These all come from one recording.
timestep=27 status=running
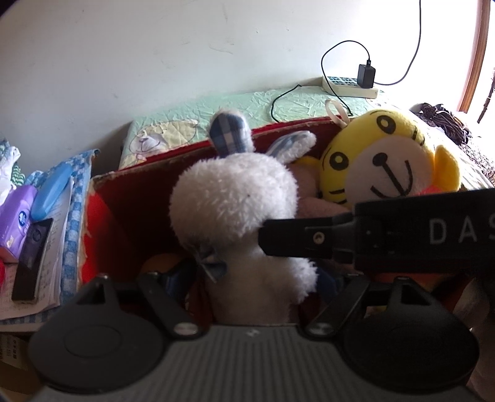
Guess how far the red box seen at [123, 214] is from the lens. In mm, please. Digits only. 178
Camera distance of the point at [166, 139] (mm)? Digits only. 423
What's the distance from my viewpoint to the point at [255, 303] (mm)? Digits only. 113
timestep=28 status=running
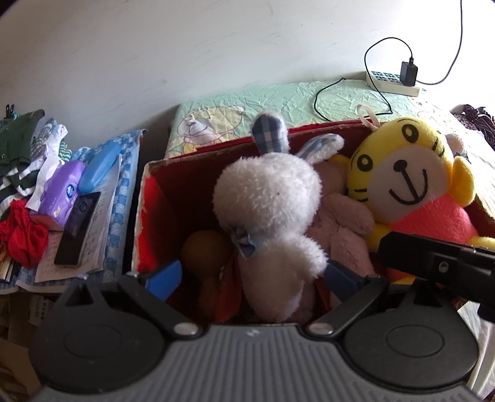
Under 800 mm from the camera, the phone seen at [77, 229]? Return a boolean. true
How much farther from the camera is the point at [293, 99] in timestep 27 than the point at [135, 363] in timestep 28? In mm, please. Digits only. 500
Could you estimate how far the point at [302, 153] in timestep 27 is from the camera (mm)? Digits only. 155
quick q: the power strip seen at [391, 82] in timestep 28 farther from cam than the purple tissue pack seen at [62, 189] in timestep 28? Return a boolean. true
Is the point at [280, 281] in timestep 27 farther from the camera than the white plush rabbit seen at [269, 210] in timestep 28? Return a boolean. false
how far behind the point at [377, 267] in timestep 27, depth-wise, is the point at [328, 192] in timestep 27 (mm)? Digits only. 127
